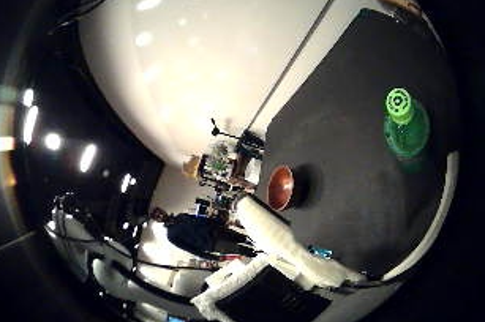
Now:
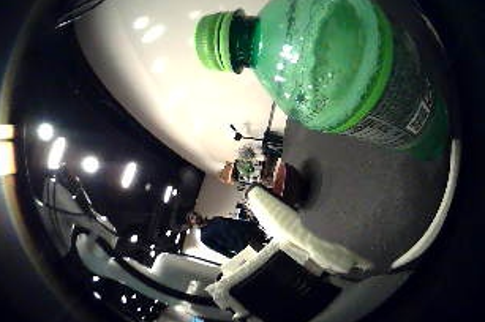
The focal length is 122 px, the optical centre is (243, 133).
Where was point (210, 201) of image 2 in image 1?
[169, 193]
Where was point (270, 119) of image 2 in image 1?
[253, 119]
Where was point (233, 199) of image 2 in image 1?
[193, 194]
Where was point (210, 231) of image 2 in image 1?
[178, 229]
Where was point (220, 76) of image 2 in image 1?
[216, 66]
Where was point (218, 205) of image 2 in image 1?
[177, 199]
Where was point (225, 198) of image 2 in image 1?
[185, 191]
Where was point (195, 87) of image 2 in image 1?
[182, 71]
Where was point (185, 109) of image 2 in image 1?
[163, 93]
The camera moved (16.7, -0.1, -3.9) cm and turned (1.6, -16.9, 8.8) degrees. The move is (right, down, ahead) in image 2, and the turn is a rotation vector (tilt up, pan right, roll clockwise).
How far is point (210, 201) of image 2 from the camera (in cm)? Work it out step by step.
Same point in image 1: (169, 193)
Lens distortion: too large to triangulate
Depth by eye ≈ 536.2 cm
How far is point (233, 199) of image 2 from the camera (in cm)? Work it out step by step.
Same point in image 1: (193, 194)
Lens distortion: too large to triangulate
Depth by eye ≈ 526.7 cm
